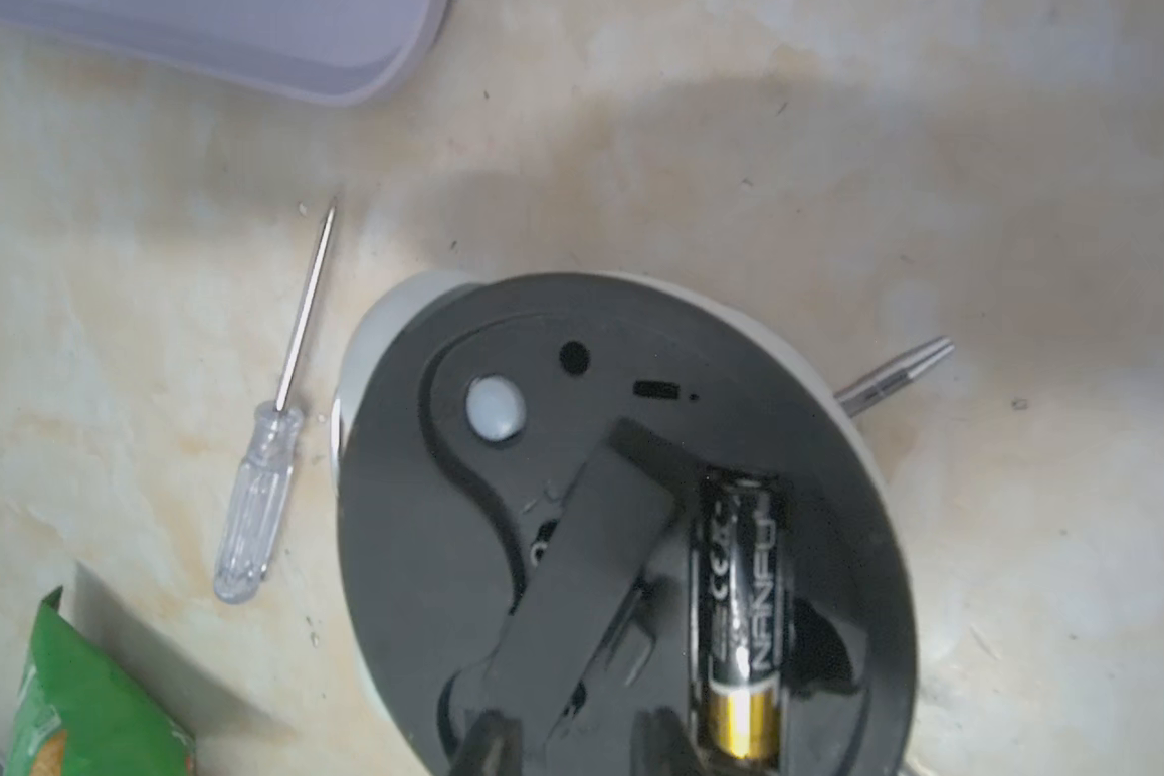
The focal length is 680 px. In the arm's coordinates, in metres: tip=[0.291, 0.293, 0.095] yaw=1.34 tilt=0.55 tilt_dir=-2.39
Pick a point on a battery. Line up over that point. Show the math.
Battery: pixel (743, 611)
Where the gripper would land: (653, 612)
Error right in the image ≈ 0.015 m
Error up in the image ≈ 0.005 m
Image right, in the arm's axes = (cos(yaw), sin(yaw)) = (cos(1.34), sin(1.34)) = (0.229, 0.973)
Image up, in the arm's axes = (-sin(yaw), cos(yaw)) = (-0.973, 0.229)
Move = error right · image right + error up · image up = 0.015 · (0.229, 0.973) + 0.005 · (-0.973, 0.229) = (-0.001, 0.016) m
Goal = tip + move = (0.291, 0.293) + (-0.001, 0.016) = (0.290, 0.309) m
Distance to move = √((-0.001)² + 0.016²) = 0.016 m
Lined up to begin with (within 0.02 m)? 0.016 < 0.02, so yes
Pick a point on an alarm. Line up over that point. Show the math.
Alarm: pixel (412, 580)
Where the gripper would land: (653, 612)
Error right in the image ≈ -0.051 m
Error up in the image ≈ -0.006 m (measured in the arm's xy plane; from this camera angle, the point appears above the landing spot)
Image right, in the arm's axes = (cos(yaw), sin(yaw)) = (cos(1.34), sin(1.34)) = (0.229, 0.973)
Image up, in the arm's axes = (-sin(yaw), cos(yaw)) = (-0.973, 0.229)
Move = error right · image right + error up · image up = -0.051 · (0.229, 0.973) + (-0.006) · (-0.973, 0.229) = (-0.006, -0.051) m
Goal = tip + move = (0.291, 0.293) + (-0.006, -0.051) = (0.285, 0.242) m
Distance to move = √((-0.006)² + (-0.051)²) = 0.051 m
Lined up to begin with (within 0.02 m)? 0.051 ≥ 0.02, so no
